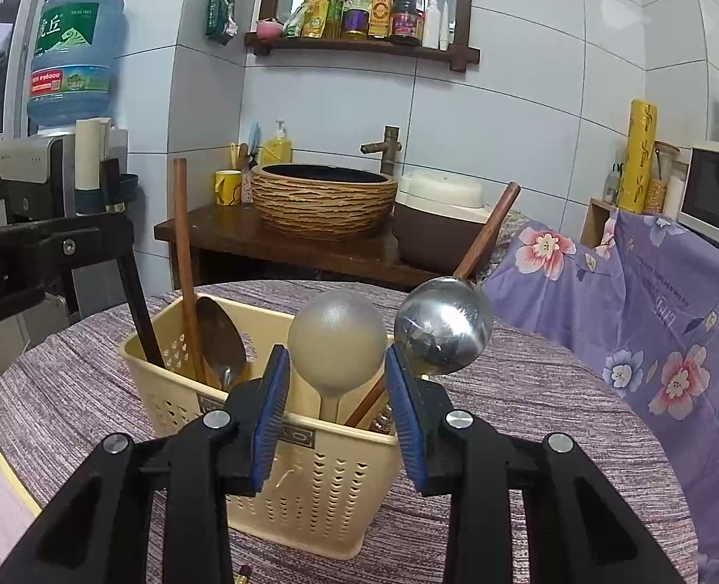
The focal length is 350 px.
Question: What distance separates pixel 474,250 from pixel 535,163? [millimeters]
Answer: approximately 1053 millimeters

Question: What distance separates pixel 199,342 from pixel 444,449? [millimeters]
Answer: approximately 161 millimeters

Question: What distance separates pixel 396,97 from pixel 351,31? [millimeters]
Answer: approximately 259 millimeters

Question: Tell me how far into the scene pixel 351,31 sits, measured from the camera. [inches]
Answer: approximately 32.2 inches

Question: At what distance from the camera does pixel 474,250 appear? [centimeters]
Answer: approximately 17.0 centimeters

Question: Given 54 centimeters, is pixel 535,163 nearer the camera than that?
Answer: no

